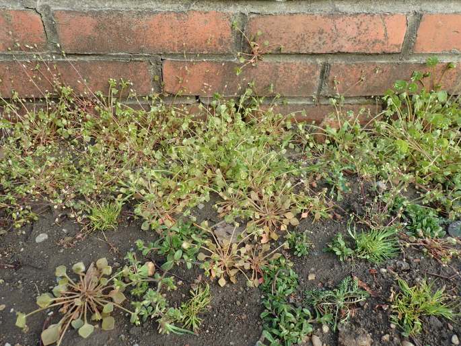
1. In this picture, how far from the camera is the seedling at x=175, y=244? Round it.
0.57 m from the camera.
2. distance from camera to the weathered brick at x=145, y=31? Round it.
0.64 m.
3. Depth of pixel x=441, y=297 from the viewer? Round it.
0.54 m, roughly.
